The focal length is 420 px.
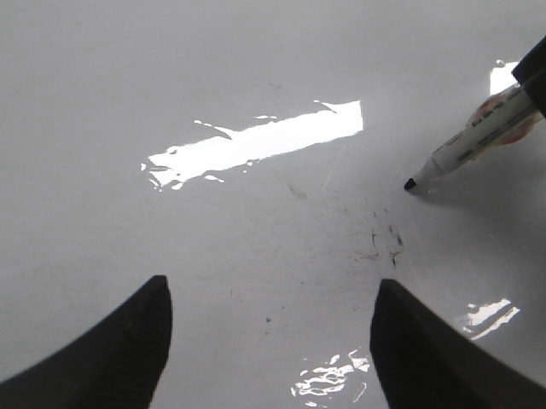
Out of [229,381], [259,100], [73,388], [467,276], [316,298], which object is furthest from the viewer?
[259,100]

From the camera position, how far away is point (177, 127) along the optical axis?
9.48 inches

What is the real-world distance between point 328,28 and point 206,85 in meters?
0.098

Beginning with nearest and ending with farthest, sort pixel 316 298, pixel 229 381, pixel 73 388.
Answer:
pixel 73 388 → pixel 229 381 → pixel 316 298

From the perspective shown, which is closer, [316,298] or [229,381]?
[229,381]

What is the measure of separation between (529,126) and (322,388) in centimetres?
17.4

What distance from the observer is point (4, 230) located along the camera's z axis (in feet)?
0.666

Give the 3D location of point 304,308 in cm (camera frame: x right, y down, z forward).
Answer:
(1.5, 6.1, 21.2)

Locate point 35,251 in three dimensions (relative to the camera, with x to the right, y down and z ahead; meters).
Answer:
(-0.113, 0.031, 0.202)

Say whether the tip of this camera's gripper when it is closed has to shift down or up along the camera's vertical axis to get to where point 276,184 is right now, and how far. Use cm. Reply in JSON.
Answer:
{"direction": "up", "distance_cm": 3.5}

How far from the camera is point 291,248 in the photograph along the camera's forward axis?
222 mm

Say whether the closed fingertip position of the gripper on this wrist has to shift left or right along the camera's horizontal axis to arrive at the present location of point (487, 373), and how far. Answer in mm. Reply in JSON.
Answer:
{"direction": "right", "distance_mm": 37}

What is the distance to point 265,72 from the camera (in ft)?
0.873

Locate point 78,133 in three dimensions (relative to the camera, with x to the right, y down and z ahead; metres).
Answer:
(-0.106, -0.029, 0.230)

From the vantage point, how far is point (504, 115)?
0.212 meters

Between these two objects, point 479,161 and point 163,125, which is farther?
point 479,161

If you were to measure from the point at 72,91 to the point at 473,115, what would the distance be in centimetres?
23.6

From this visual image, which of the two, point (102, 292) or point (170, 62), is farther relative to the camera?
point (170, 62)

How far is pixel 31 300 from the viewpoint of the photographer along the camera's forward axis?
0.193 metres

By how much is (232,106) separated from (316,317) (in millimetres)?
130

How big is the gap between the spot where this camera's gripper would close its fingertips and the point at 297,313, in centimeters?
9.9

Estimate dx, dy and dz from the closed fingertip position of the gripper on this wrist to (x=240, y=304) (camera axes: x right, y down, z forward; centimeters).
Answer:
(-1.6, 2.5, 9.1)

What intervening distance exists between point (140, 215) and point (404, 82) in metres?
0.188

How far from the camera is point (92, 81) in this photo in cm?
24.5

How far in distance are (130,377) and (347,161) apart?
18.7cm

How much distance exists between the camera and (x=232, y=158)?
0.780 feet

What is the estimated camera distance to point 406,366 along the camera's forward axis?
0.299ft
